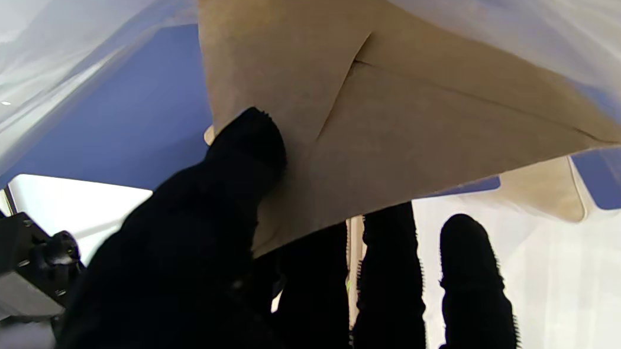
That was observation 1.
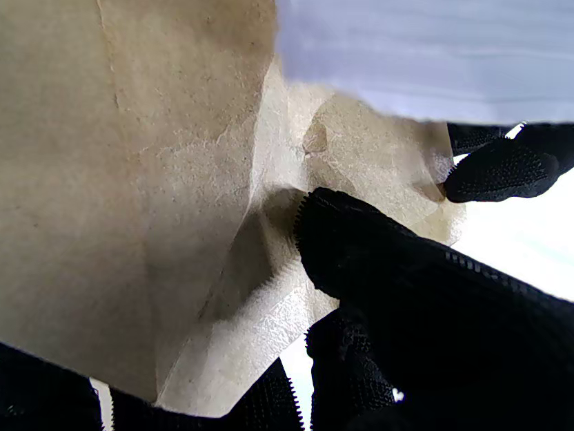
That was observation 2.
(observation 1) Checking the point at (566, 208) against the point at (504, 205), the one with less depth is the point at (566, 208).
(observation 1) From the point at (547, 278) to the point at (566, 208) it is 8.4 centimetres.
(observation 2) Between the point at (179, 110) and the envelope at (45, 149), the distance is 2.8 centimetres.
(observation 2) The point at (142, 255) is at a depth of 7.5 centimetres.
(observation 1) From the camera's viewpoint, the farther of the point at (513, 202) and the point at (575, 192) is the point at (513, 202).
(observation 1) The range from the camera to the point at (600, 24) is 27.0 centimetres.
